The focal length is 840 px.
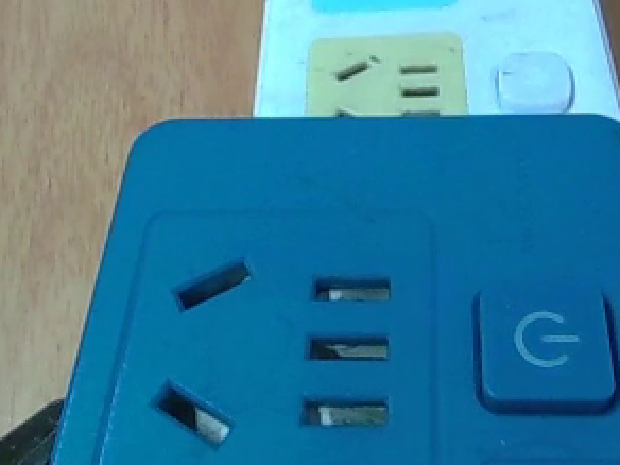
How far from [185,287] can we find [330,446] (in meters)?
0.02

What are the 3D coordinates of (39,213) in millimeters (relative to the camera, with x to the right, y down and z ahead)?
(-65, -5, 206)

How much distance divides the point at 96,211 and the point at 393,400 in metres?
0.14

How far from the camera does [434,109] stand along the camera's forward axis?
0.17 m

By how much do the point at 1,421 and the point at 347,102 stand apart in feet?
0.32

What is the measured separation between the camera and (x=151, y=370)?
83 mm

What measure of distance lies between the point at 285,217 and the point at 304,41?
0.343 ft

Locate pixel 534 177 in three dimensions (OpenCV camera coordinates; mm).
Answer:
(24, -6, 89)

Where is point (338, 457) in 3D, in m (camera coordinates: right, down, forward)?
(0.003, 0.020, 0.075)

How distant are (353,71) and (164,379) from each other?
11.1 centimetres

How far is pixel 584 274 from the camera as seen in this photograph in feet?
0.27

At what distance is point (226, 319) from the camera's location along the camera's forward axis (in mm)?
84

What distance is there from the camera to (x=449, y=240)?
8.5cm

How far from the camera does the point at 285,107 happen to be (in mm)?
176

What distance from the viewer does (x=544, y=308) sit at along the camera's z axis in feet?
0.26

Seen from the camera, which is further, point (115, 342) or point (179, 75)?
point (179, 75)

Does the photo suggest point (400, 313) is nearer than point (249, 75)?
Yes

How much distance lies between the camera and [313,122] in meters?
0.10

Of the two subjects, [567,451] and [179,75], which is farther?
[179,75]

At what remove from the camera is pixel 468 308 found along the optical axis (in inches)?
3.20

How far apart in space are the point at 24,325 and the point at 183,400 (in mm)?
120
